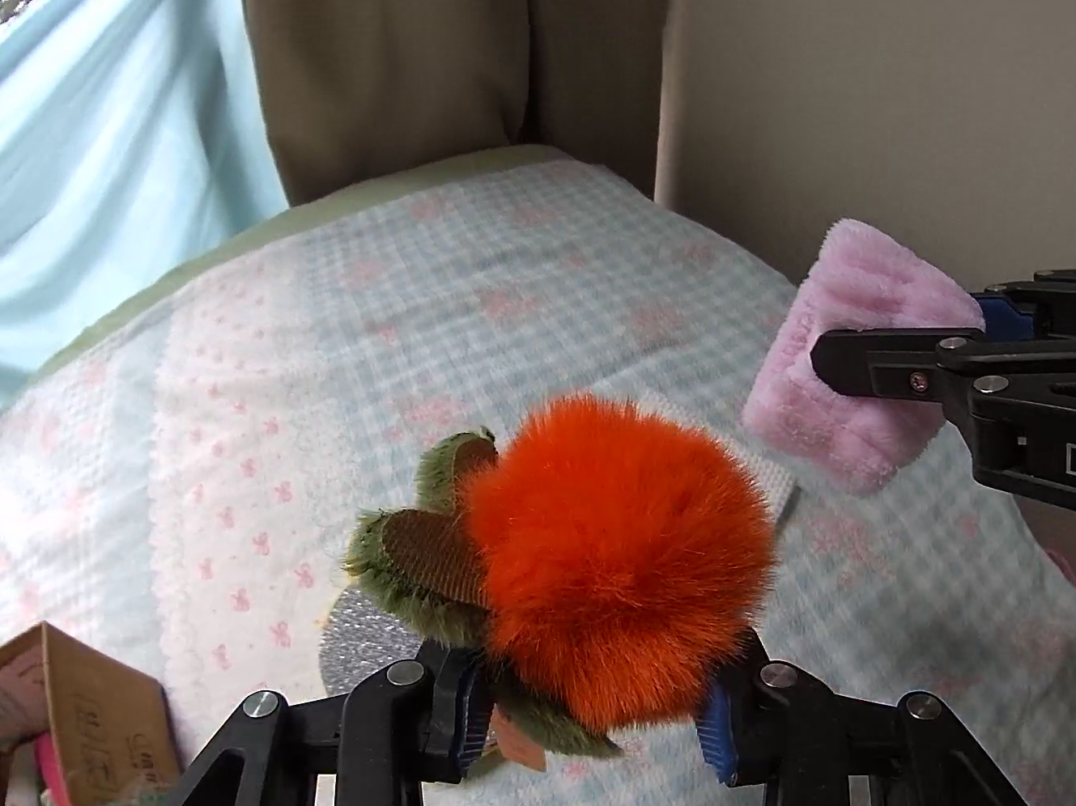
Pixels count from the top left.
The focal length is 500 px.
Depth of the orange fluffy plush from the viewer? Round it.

about 3 inches

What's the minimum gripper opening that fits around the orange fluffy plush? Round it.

about 2 inches

